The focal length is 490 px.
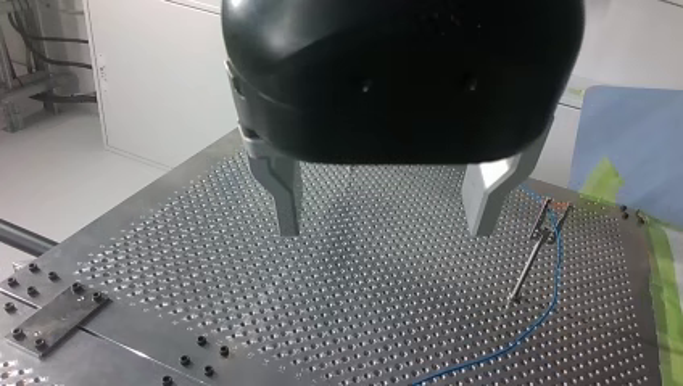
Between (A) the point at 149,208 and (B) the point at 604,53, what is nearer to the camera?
(A) the point at 149,208

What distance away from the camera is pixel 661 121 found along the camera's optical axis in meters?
1.228

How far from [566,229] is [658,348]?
268 millimetres

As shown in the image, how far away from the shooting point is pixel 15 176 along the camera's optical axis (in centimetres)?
187.4

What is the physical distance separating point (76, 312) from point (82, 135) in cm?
187.6

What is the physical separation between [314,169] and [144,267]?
0.376 metres

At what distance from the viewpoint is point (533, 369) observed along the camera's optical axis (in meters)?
0.603

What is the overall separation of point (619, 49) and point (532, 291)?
897mm

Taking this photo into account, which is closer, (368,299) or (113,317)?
(113,317)

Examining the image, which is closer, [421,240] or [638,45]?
[421,240]

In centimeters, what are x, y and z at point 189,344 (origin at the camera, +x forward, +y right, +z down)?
(55.4, -17.8, 15.5)

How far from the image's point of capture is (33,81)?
2.100m

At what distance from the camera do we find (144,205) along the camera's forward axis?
750 millimetres

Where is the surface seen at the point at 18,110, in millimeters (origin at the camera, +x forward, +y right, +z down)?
(2109, -1414, -423)

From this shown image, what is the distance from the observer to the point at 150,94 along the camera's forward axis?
1.837 meters

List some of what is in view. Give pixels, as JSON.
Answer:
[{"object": "clip post", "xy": [532, 261]}]

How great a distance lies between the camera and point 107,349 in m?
0.532

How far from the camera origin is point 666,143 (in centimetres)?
119.1
